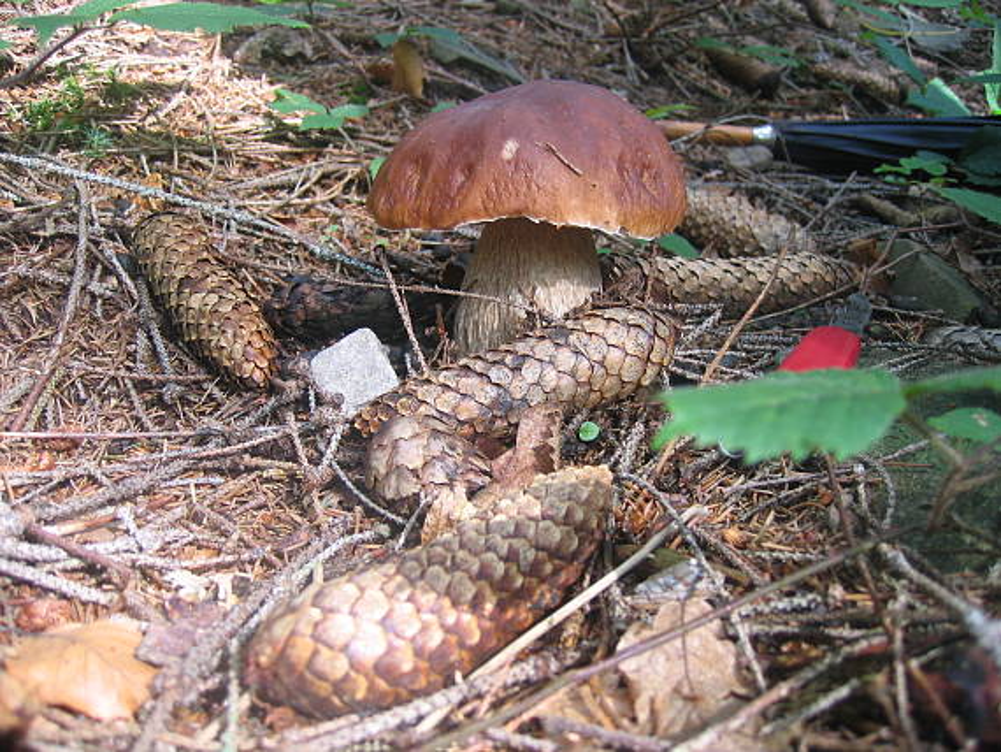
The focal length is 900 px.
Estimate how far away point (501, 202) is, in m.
0.318
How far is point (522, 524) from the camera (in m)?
0.251
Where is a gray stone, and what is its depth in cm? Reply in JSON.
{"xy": [931, 282], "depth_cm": 41.9}
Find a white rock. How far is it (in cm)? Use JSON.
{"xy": [353, 371], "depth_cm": 35.2}
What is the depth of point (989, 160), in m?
0.487
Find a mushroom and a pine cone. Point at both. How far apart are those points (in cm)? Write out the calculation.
Mushroom: pixel (531, 194), depth ≈ 31.7 cm
Pine cone: pixel (731, 280), depth ≈ 40.8 cm
Difference in the image plane ≈ 9.6 cm
Depth difference = 40.8 − 31.7 = 9.1 cm
Straight-line distance = √(difference in the image plane² + depth difference²) = √(9.6² + 9.1²) = 13.2 cm
